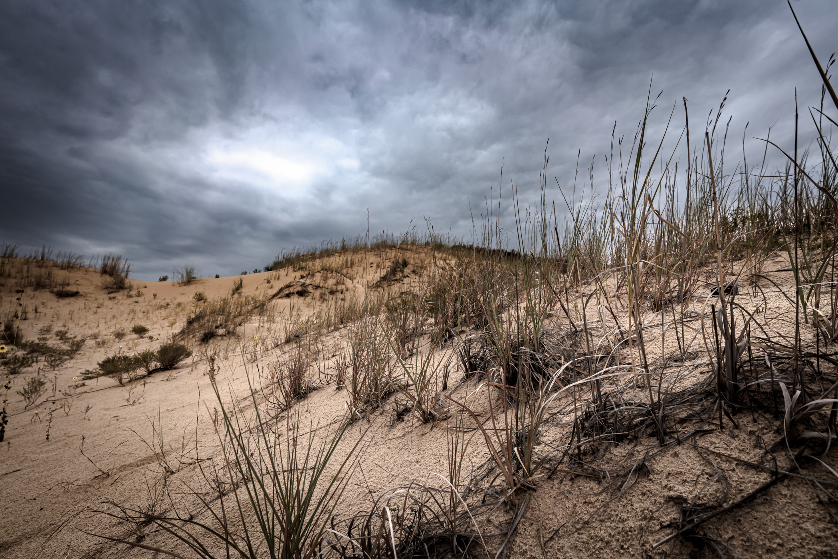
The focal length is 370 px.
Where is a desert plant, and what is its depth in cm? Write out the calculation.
Position in the image: (291, 379)
Opposite edges: (283, 411), (298, 348)
Apparent span = √((298 − 283)² + (411 − 348)²) = 65 px
True span ≈ 50.0 cm
Distance from the camera = focal length × true span ÷ apparent span = 370 × 50.0 ÷ 65 = 284.6 cm
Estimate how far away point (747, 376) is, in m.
1.534
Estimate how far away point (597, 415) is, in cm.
164.3
